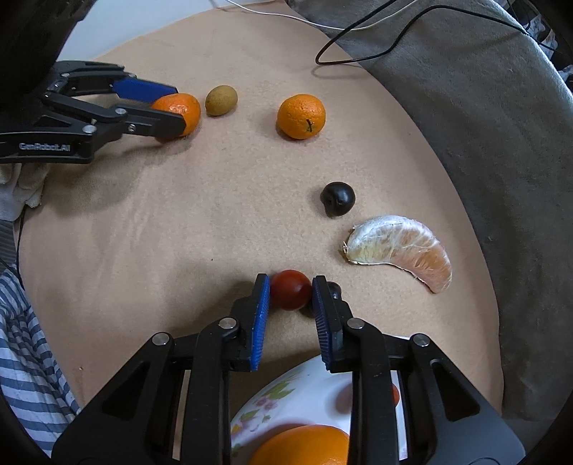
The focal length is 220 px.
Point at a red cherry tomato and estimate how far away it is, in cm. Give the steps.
Position in the image: (291, 288)
Endpoints: (290, 269), (290, 310)
Size in the image = 310 - 269 = 41 px
Actual size ~ 2.4 cm
Depth = focal length * actual size / size in the image = 220 * 2.4 / 41 = 12.9 cm
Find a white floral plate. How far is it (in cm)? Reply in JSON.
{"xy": [307, 394], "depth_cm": 11.1}
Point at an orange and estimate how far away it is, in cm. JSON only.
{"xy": [301, 118], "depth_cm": 14.1}
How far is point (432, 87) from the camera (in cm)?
15.7
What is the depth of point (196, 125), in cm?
15.3
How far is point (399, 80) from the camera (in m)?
0.188
